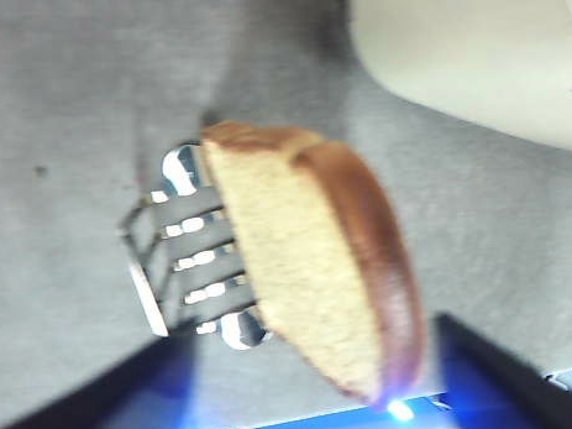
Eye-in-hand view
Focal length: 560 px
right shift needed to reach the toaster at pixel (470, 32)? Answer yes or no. yes
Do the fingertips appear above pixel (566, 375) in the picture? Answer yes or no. yes
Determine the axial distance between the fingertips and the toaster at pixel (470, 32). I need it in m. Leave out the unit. 0.089
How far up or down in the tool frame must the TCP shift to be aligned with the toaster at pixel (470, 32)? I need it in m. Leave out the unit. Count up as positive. 0.064
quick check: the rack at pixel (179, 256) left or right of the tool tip left
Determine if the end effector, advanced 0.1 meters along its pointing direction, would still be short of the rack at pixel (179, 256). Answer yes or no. yes
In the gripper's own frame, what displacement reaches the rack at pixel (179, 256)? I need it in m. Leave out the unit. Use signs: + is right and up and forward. (-0.072, -0.050, 0.153)
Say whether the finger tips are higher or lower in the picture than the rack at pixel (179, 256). lower
